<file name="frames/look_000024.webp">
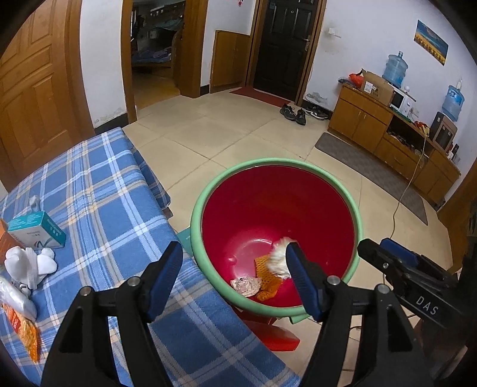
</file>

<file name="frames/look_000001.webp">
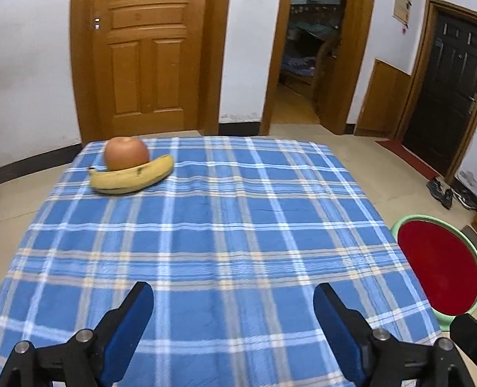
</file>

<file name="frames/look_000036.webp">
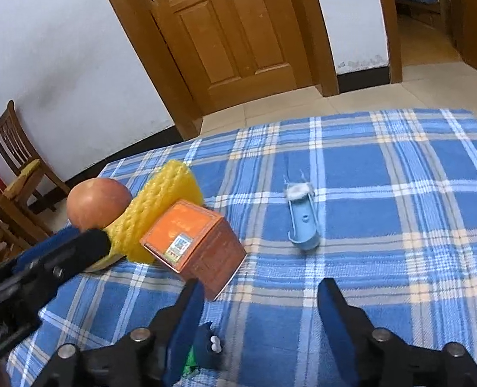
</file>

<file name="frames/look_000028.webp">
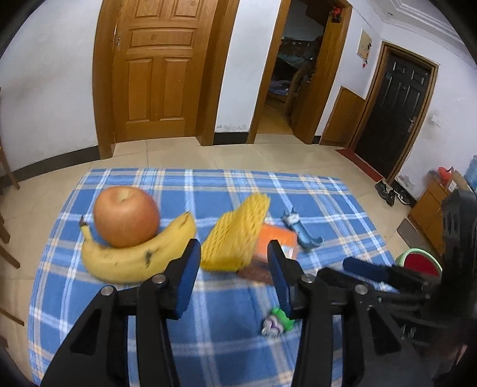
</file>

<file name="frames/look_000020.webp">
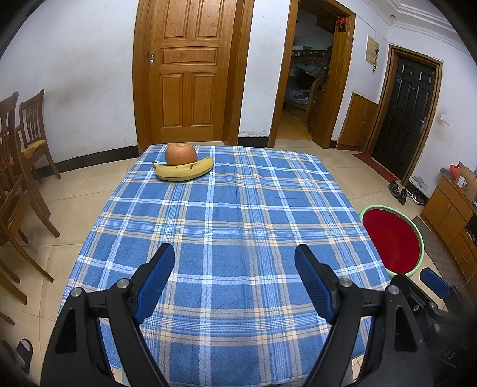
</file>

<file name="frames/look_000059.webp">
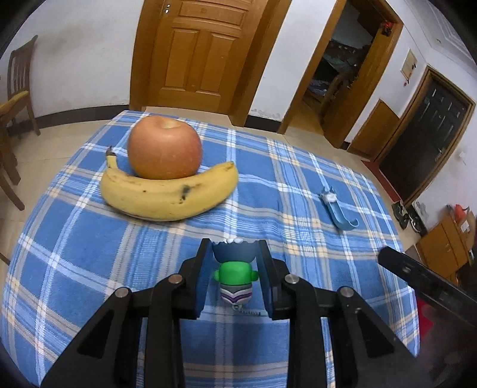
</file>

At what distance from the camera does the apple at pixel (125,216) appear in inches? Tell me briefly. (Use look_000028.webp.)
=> The apple at pixel (125,216) sits about 5.9 inches away.
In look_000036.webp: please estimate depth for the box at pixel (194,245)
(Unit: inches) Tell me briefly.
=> It's roughly 5.8 inches from the lens.
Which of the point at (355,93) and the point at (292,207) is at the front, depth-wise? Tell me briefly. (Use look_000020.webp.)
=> The point at (292,207) is closest.
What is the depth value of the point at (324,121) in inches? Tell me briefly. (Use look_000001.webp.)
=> Looks like 94.8 inches.
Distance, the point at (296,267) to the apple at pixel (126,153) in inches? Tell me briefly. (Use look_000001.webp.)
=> 11.2 inches or so.
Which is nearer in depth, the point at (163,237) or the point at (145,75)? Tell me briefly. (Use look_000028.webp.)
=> The closer one is the point at (163,237).
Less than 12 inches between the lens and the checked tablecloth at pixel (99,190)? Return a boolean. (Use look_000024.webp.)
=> True
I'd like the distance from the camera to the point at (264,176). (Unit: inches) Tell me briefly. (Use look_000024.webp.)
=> Roughly 12.6 inches.
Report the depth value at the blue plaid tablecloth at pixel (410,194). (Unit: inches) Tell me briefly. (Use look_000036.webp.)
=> Looks like 6.7 inches.
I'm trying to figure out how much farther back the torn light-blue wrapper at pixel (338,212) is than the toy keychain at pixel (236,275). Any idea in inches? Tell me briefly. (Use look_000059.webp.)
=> by 4.4 inches
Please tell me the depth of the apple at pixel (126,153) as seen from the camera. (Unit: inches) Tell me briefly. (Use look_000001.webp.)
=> Roughly 13.3 inches.
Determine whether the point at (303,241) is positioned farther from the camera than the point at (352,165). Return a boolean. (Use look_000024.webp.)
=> False
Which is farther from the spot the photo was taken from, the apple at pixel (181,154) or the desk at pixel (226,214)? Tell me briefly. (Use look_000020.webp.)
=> The apple, by depth.
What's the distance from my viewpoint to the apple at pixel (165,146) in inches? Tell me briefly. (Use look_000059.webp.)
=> Looks like 5.5 inches.
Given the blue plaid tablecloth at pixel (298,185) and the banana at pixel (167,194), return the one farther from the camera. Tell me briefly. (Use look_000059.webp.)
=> The blue plaid tablecloth lies farther out.
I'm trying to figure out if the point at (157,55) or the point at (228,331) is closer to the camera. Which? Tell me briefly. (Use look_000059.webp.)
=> The nearer one is the point at (228,331).
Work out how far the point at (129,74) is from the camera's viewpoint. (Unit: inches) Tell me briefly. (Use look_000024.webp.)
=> Roughly 43.2 inches.
